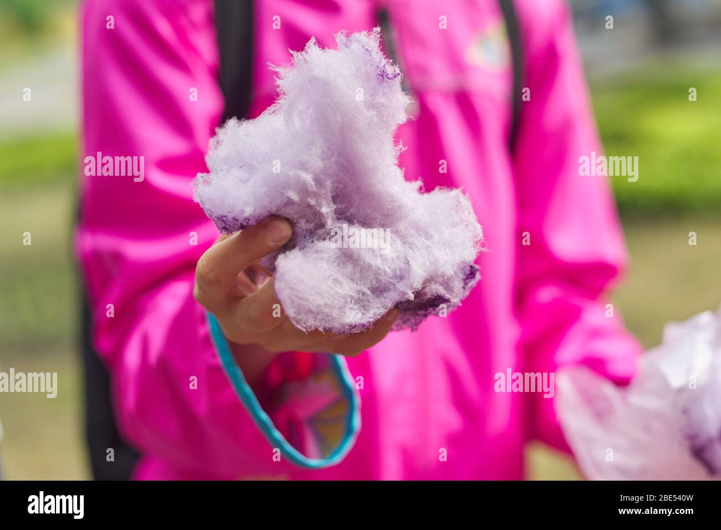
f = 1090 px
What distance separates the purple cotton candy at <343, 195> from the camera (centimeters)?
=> 53.3 cm.
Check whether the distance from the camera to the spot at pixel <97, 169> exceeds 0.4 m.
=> Yep.
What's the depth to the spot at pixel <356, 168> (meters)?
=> 0.529 m.
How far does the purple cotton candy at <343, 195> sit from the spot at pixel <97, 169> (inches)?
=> 11.7 in.
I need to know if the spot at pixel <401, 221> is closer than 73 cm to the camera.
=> Yep.
